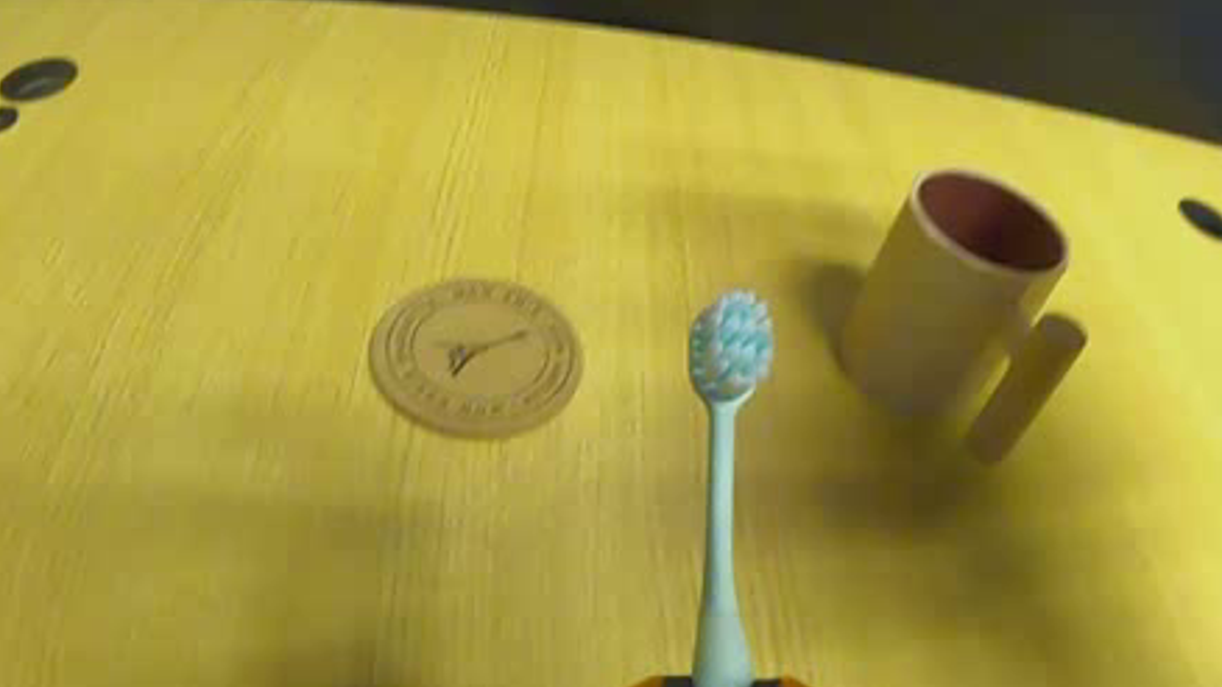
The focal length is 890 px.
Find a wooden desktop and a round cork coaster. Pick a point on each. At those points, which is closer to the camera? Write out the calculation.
Wooden desktop: at (65, 534), depth ≈ 24.8 cm
Round cork coaster: at (475, 356), depth ≈ 37.9 cm
Compare the depths: 24.8 < 37.9
Answer: wooden desktop
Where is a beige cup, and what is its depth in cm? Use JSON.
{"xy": [947, 300], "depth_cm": 37.5}
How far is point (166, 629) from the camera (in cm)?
23.8
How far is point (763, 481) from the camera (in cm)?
37.1
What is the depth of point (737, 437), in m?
0.389
